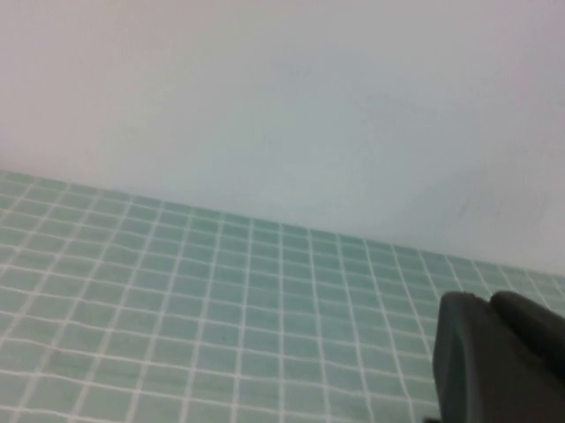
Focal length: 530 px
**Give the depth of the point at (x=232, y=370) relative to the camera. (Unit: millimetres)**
It's roughly 572 mm from the lens.

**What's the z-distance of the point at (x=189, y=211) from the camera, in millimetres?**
851 mm, roughly.

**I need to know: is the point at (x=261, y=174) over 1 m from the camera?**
no

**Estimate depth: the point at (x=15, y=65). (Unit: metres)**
0.744 m, roughly.

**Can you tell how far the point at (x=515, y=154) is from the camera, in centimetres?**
The depth is 80.1 cm.

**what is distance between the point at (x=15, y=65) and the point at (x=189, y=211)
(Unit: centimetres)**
Best guess: 31.6 cm.

